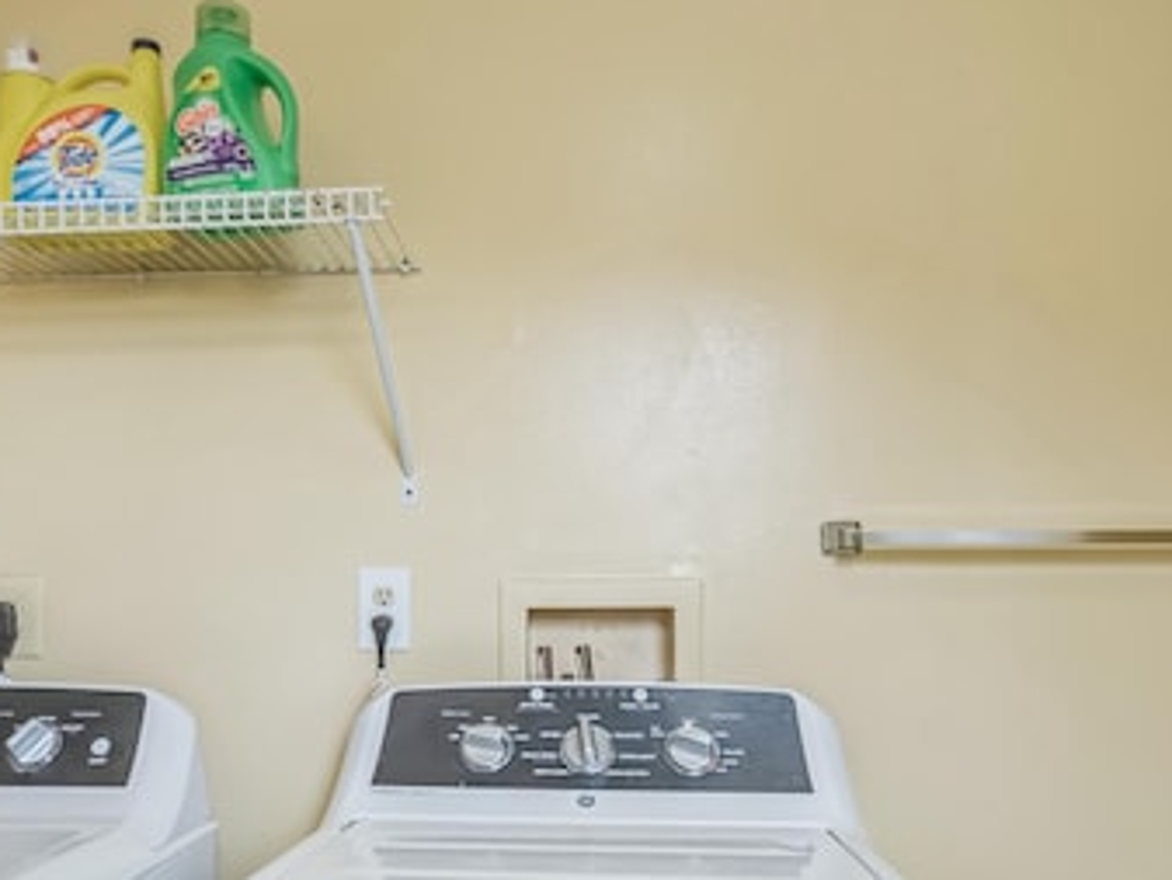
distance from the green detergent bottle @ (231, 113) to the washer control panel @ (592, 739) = 0.9 meters
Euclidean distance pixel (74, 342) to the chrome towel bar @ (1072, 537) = 1.4 meters
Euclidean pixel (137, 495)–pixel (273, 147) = 0.5 meters
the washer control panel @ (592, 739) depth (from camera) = 1.5 meters
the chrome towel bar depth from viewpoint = 1.6 meters
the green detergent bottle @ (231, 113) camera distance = 1.5 meters
